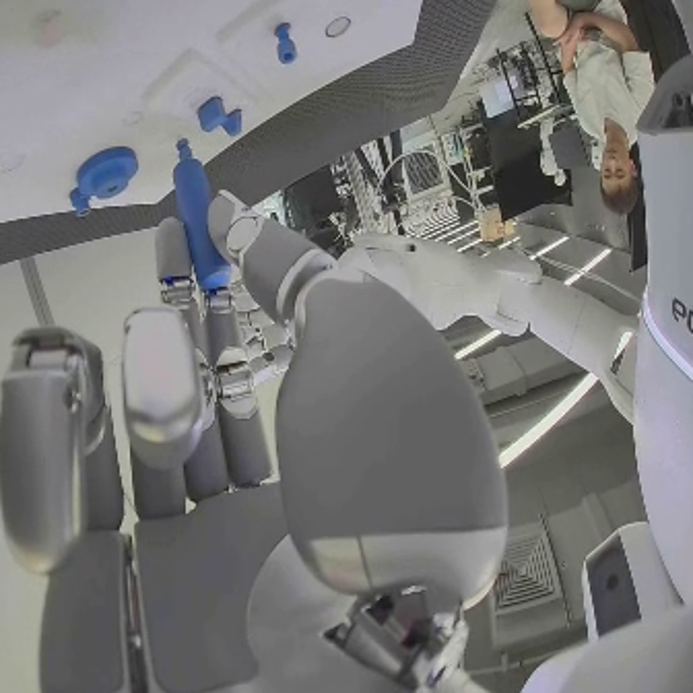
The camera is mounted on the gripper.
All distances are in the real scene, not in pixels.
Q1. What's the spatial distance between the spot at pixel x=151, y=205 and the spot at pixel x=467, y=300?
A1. around 50.3 centimeters

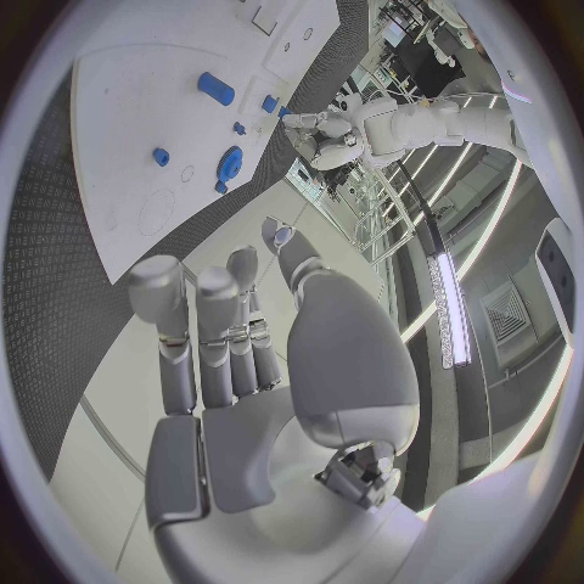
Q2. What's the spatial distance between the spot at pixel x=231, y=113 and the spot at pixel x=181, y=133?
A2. around 8.8 centimeters

